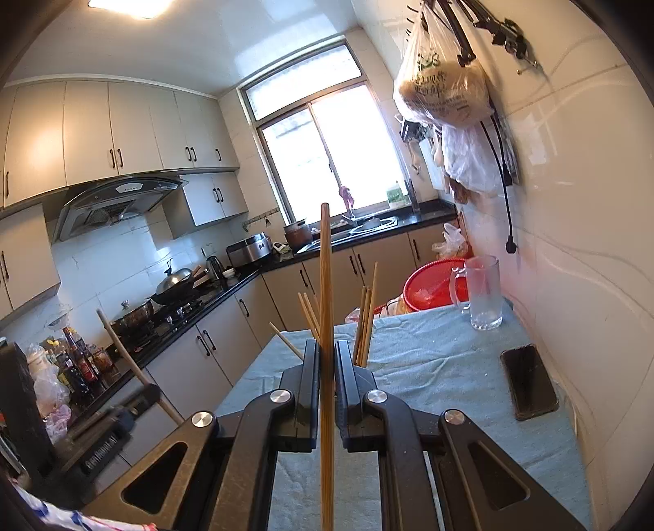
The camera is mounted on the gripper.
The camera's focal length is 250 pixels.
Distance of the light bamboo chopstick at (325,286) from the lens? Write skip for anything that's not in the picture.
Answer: 13.2 cm
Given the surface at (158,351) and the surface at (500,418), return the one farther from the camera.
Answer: the surface at (158,351)
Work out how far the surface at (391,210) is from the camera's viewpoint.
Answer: 193.3 cm
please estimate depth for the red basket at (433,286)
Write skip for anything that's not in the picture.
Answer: 100.9 cm
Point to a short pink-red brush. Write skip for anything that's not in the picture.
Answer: skip
